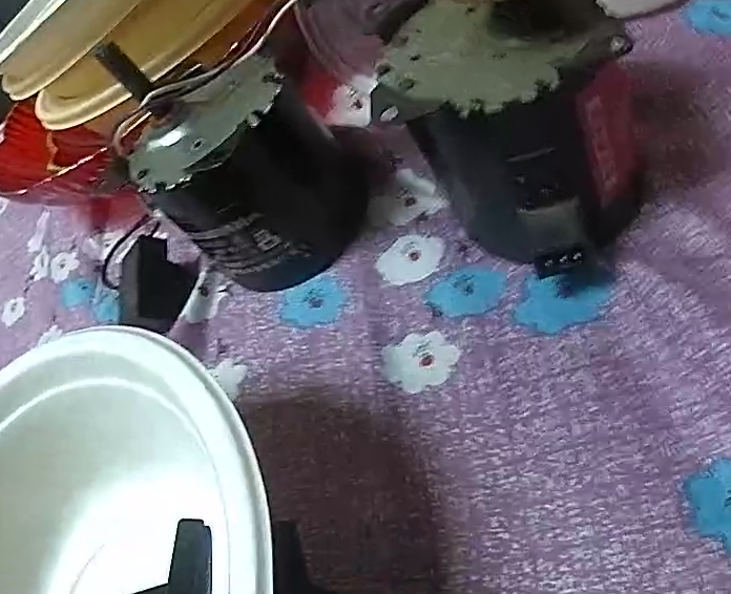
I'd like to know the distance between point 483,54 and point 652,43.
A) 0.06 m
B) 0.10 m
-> B
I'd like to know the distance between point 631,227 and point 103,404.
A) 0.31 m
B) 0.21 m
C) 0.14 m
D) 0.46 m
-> C
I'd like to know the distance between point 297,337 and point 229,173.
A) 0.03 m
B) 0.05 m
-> B
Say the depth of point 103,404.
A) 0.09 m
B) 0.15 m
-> B
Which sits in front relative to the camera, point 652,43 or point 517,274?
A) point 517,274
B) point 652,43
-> A
